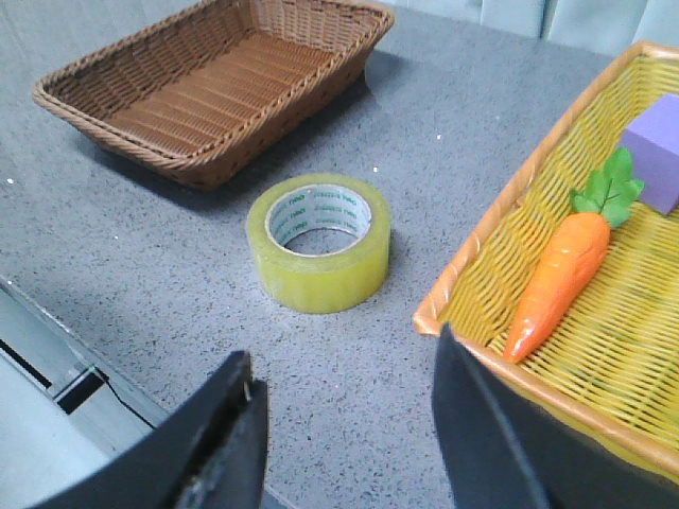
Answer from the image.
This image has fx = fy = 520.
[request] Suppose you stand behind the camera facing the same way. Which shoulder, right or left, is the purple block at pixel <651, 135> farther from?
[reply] left
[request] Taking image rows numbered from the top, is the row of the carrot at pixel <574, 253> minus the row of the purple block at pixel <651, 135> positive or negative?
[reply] positive
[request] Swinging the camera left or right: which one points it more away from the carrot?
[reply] left
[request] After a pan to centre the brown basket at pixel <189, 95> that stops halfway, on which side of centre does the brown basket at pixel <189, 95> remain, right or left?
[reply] left
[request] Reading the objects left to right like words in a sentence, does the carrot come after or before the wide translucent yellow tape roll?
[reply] after
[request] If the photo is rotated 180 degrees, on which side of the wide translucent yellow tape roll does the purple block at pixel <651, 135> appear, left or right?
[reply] left
